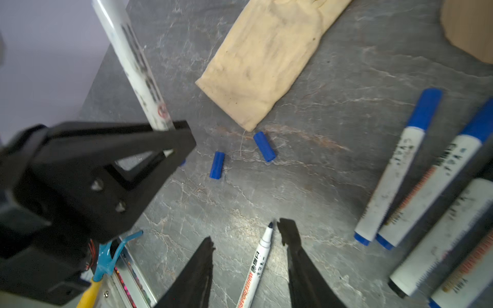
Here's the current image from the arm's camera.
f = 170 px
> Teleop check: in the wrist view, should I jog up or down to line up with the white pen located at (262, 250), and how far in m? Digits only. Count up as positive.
-0.087
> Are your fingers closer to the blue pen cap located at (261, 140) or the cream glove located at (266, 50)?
blue pen cap
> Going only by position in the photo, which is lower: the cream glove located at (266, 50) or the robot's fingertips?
The robot's fingertips
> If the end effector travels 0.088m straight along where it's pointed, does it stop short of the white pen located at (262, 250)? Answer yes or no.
No
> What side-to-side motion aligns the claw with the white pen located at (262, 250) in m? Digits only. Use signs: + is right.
0.016
